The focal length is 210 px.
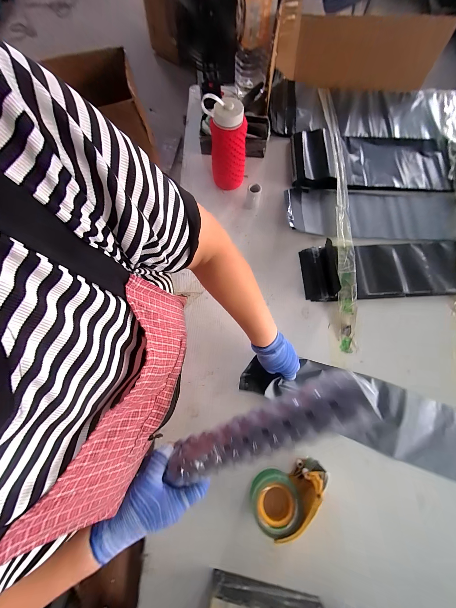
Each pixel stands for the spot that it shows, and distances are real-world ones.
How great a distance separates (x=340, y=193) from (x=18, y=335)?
789mm

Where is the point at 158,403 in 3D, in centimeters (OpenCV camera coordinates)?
(-8.9, 12.8, 27.0)

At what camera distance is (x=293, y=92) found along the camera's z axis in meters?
0.803

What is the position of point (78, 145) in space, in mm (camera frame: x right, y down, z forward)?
(-104, -110, 147)

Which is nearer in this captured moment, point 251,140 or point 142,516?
point 142,516

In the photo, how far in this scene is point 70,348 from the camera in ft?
0.542

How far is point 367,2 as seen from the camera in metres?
1.062

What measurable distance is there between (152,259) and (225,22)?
85.2cm

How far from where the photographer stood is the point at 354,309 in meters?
0.566

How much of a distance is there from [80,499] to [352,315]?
0.617 meters

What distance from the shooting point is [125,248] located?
0.668 feet

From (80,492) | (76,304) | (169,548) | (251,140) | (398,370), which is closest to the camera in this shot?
(76,304)

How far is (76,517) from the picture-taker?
7.88 inches

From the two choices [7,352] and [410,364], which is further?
[410,364]

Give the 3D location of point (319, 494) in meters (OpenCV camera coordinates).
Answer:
(0.177, 0.369, 0.409)

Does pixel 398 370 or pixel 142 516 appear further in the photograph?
pixel 398 370

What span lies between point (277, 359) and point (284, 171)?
2.064ft

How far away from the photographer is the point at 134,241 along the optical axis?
203 mm

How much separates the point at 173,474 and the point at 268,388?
0.812ft

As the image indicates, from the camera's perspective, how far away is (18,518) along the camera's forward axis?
0.510 feet

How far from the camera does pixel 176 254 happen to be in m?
0.266

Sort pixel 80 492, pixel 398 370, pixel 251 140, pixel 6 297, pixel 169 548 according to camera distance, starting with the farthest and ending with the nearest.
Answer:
pixel 251 140, pixel 398 370, pixel 169 548, pixel 80 492, pixel 6 297

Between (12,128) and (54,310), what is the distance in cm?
11.2
